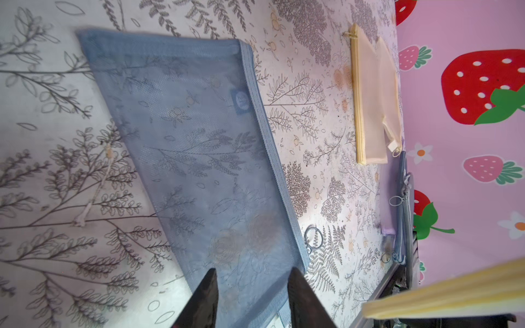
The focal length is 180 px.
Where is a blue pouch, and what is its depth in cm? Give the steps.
Location: (179, 89)
Endpoints: (161, 36), (276, 311)
Span in the image = √((276 - 161)² + (311 - 36)²) = 298 px
True span ≈ 23.3 cm
Distance from the camera = focal length × true span / span in the image = 180 × 23.3 / 298 = 14.1 cm
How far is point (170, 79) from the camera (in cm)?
12.5
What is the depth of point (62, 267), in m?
0.09
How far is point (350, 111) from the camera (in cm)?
30.7
